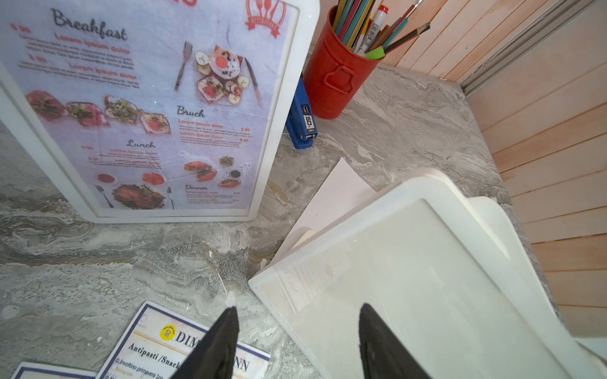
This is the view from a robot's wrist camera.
fingertips—the white menu holder at x=414, y=255 distance? (Unit: millimetres) A rough figure will do. Digits only. Answer: 67
The special menu sheet at x=148, y=83: lateral and vertical shift needed to align the TCP? (Unit: millimetres) A rough figure will do. Digits only. Positive means left and down. Answer: 86, -86
Please say whether the red pencil cup lies to the right of the robot's hand. True or false? Answer: true
The special menu sheet at x=148, y=83: how far in front of the fingers, along the direction the hand points? (Unit: millimetres) A rough figure will do. Digits only. Answer: 74
